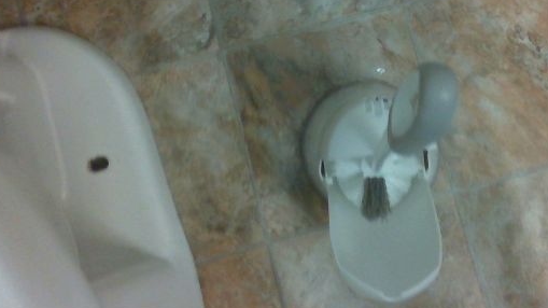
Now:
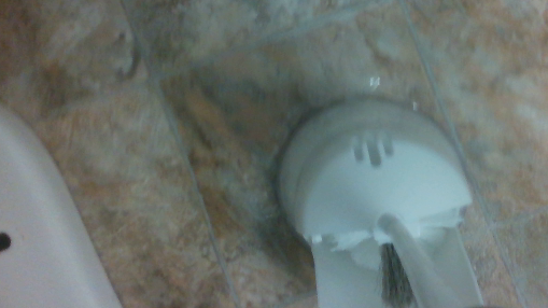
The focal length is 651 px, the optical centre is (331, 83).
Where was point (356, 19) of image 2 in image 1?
[373, 21]
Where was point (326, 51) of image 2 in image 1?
[349, 42]
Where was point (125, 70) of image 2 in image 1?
[203, 42]
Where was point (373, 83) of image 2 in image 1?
[379, 70]
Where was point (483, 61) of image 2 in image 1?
[461, 62]
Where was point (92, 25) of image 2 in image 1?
[183, 5]
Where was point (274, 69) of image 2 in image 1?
[309, 51]
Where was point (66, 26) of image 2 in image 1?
[164, 4]
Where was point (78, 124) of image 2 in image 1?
[165, 75]
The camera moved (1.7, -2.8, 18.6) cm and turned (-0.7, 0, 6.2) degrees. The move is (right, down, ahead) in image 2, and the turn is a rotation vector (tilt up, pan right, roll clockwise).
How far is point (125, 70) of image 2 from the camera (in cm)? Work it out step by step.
Match in image 1: (203, 42)
Lens distortion: small
With the camera's turn undone = (203, 42) rotated by (0.7, 0, -6.2) degrees = (199, 48)
Parallax in x = 199 − 125 = 74 px
Pixels from centre = 199 − 331 = -132 px
Depth = (focal length × move right − pixels from centre × move ahead) ÷ parallax = (651 × 1.7 − (-132) × 18.6) ÷ 74 = (1106.7 − (-2455.2)) ÷ 74 = 3561.9 ÷ 74 = 48.1 cm
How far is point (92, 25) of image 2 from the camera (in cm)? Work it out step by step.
Match in image 1: (183, 5)
Lens distortion: small
With the camera's turn undone = (183, 5) rotated by (0.7, 0, -6.2) degrees = (175, 13)
Parallax in x = 175 − 92 = 83 px
Pixels from centre = 175 − 331 = -156 px
Depth = (focal length × move right − pixels from centre × move ahead) ÷ parallax = (651 × 1.7 − (-156) × 18.6) ÷ 83 = (1106.7 − (-2901.6)) ÷ 83 = 4008.3 ÷ 83 = 48.3 cm
